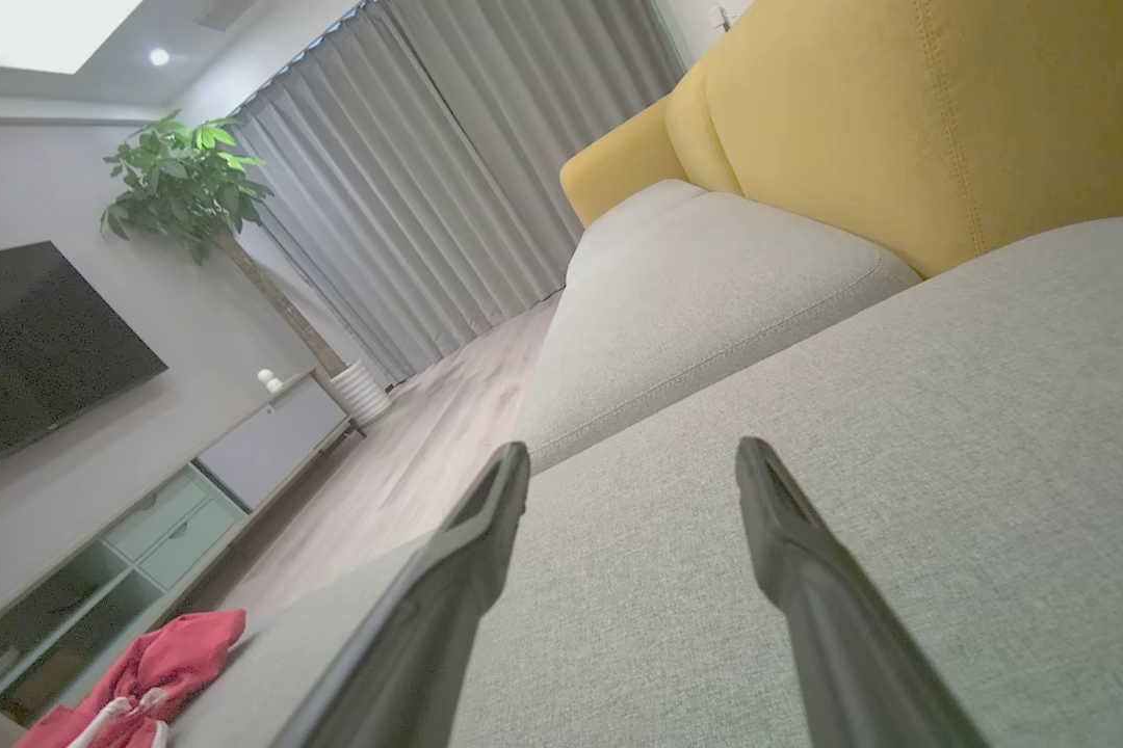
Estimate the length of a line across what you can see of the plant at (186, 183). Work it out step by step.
Real size ≈ 73.6 cm
Edges: (116, 234), (231, 152)
Apparent size = √((231 − 116)² + (234 − 152)²) = 141 px
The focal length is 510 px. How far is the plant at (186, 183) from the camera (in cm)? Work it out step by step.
Depth = focal length × real size ÷ apparent size = 510 × 73.6 ÷ 141 = 266.2 cm
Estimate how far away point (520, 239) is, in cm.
365.6
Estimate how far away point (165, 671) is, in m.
0.47
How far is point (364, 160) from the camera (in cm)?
341.6
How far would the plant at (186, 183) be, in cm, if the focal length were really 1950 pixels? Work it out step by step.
Depth = focal length × real size ÷ apparent size = 1950 × 73.6 ÷ 141 = 1017.9 cm
